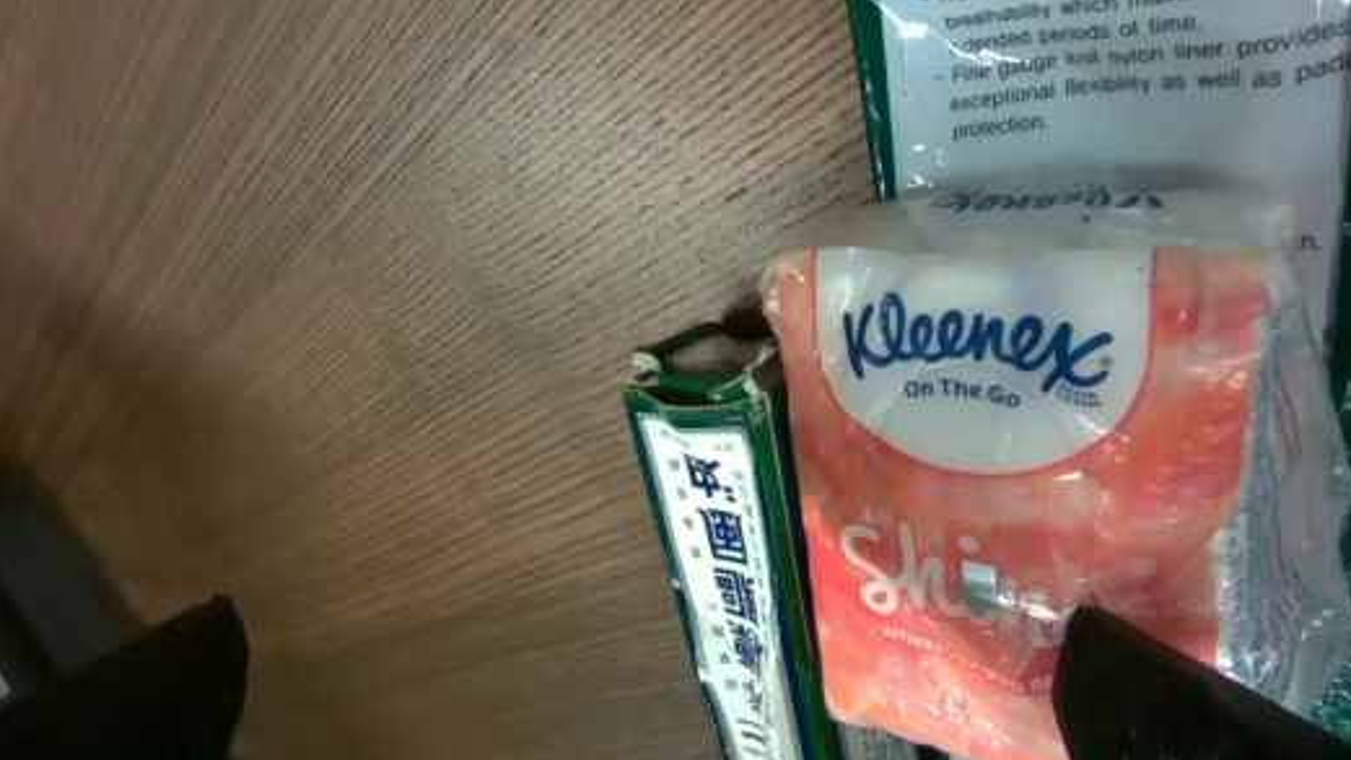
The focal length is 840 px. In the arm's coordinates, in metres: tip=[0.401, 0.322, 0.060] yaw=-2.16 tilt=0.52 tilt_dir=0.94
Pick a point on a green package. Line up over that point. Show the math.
Green package: pixel (706, 387)
Where the gripper would land: (776, 486)
Error right in the image ≈ -0.013 m
Error up in the image ≈ 0.012 m
Image right, in the arm's axes = (cos(yaw), sin(yaw)) = (cos(-2.16), sin(-2.16)) = (-0.556, -0.831)
Image up, in the arm's axes = (-sin(yaw), cos(yaw)) = (0.831, -0.556)
Move = error right × image right + error up × image up = -0.013 × (-0.556, -0.831) + 0.012 × (0.831, -0.556) = (0.017, 0.004) m
Target = tip + move = (0.401, 0.322) + (0.017, 0.004) = (0.418, 0.326) m
Length of the move = √(0.017² + 0.004²) = 0.017 m
Already lined up (within 0.02 m)? 0.017 < 0.02, so yes
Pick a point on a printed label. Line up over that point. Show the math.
Printed label: pixel (984, 351)
Where the gripper would land: (776, 486)
Error right in the image ≈ 0.027 m
Error up in the image ≈ 0.032 m
Image right, in the arm's axes = (cos(yaw), sin(yaw)) = (cos(-2.16), sin(-2.16)) = (-0.556, -0.831)
Image up, in the arm's axes = (-sin(yaw), cos(yaw)) = (0.831, -0.556)
Move = error right × image right + error up × image up = 0.027 × (-0.556, -0.831) + 0.032 × (0.831, -0.556) = (0.012, -0.040) m
Target = tip + move = (0.401, 0.322) + (0.012, -0.040) = (0.413, 0.282) m
Length of the move = √(0.012² + (-0.040)²) = 0.042 m
Already lined up (within 0.02 m)? 0.042 ≥ 0.02, so no
